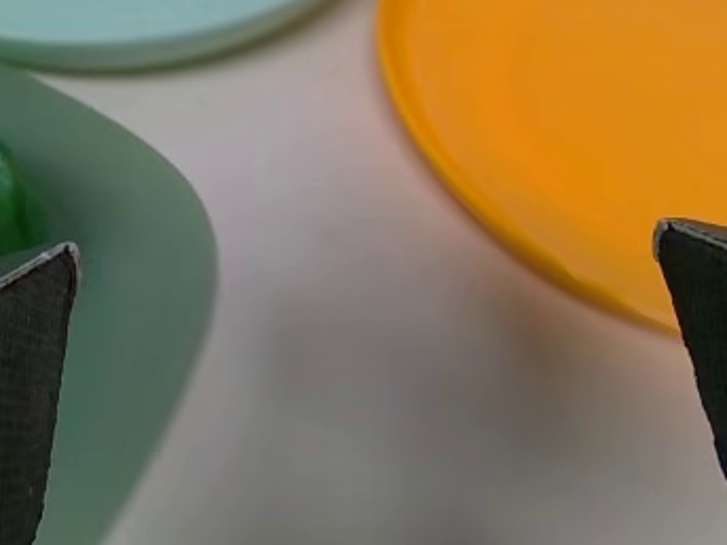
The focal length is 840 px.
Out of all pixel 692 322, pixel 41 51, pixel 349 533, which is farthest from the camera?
pixel 41 51

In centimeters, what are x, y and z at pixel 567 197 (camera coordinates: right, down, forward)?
(5.4, -2.0, 22.8)

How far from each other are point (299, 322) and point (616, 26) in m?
0.155

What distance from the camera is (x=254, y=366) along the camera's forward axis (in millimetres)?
189

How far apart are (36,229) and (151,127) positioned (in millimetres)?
62

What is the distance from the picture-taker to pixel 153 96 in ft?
0.763

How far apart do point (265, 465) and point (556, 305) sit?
0.273 feet

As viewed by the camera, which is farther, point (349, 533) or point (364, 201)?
point (364, 201)

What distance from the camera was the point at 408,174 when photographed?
9.02 inches

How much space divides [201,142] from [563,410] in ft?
0.378

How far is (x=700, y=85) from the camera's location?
0.265 meters

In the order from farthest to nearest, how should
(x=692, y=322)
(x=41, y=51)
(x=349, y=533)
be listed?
(x=41, y=51)
(x=349, y=533)
(x=692, y=322)

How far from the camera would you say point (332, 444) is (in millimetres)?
181

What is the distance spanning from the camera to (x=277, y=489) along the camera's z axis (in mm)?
173

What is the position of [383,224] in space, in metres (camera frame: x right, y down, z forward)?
(0.005, -0.013, 0.218)

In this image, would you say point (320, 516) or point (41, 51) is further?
point (41, 51)

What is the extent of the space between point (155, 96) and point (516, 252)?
109 millimetres

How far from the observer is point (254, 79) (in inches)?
9.48

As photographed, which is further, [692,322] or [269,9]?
[269,9]

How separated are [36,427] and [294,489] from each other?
0.313 ft

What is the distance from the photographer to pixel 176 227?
0.207 meters

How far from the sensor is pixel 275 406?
0.603ft

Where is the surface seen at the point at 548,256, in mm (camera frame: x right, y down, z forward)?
(44, -4, 204)
